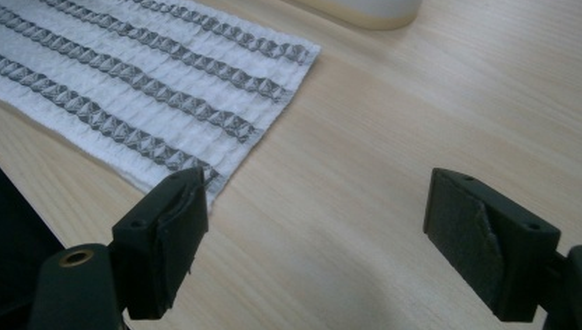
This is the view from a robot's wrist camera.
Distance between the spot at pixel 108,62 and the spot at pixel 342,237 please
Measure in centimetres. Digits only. 19.3
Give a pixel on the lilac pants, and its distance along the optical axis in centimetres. Lilac pants not found.
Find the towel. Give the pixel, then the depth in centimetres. 144,85, 19.4cm
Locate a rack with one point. Not in frame.
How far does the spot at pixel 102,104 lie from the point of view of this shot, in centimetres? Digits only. 18.6
